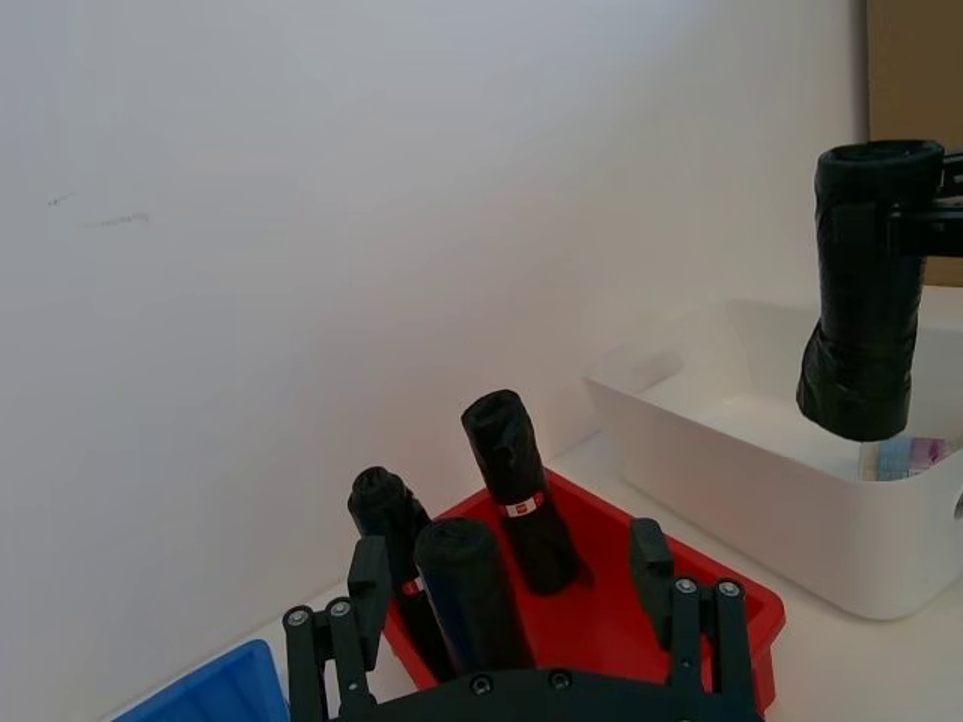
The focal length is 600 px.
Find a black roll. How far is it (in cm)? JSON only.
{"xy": [497, 421], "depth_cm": 39.4}
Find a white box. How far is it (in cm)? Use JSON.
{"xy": [710, 432], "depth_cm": 39.7}
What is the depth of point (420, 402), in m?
0.550
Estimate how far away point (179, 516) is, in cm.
46.5
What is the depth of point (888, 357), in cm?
29.5
